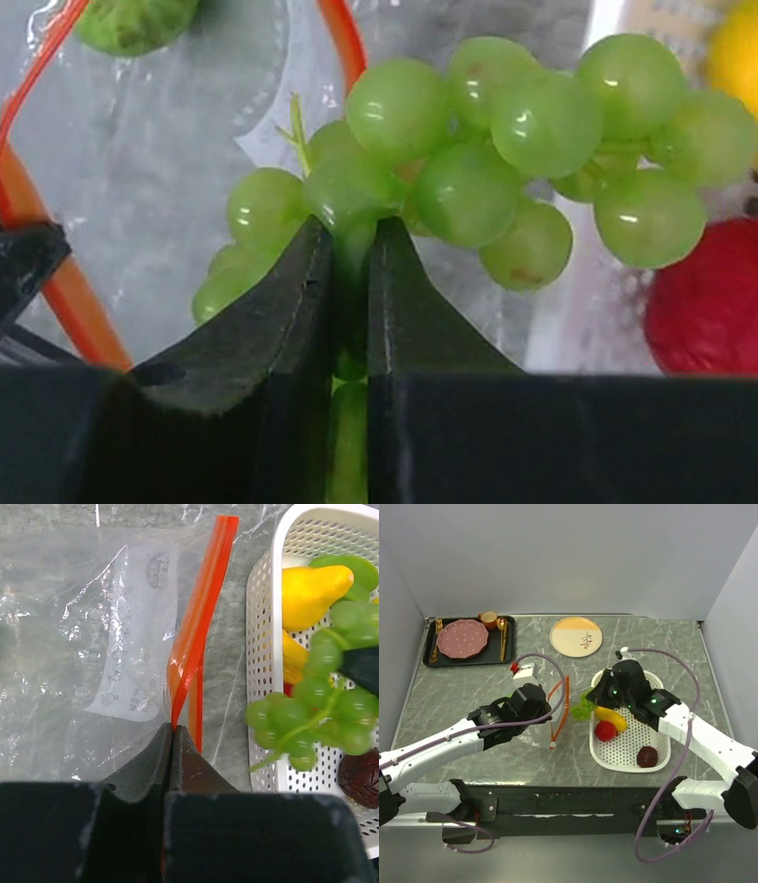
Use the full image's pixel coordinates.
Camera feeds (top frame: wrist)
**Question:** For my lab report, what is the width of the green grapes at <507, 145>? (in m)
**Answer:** Looks like 0.018 metres.

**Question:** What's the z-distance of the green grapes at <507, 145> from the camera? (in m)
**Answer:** About 0.128 metres from the camera.

